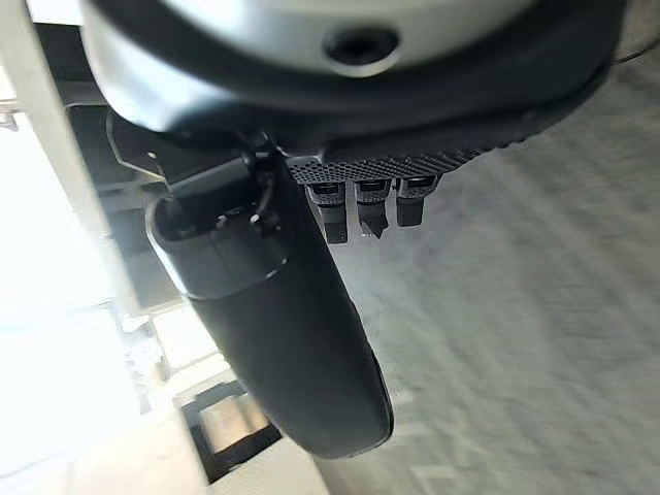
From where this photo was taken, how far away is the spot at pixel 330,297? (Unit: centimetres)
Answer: Approximately 8.0 centimetres
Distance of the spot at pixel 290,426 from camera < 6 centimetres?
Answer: No
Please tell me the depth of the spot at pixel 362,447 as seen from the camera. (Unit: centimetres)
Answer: Approximately 9.9 centimetres
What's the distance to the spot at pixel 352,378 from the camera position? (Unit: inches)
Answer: Approximately 3.4 inches
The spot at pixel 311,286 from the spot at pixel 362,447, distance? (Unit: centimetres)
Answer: Approximately 6.0 centimetres
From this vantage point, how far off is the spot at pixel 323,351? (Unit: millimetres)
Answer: Approximately 80 millimetres
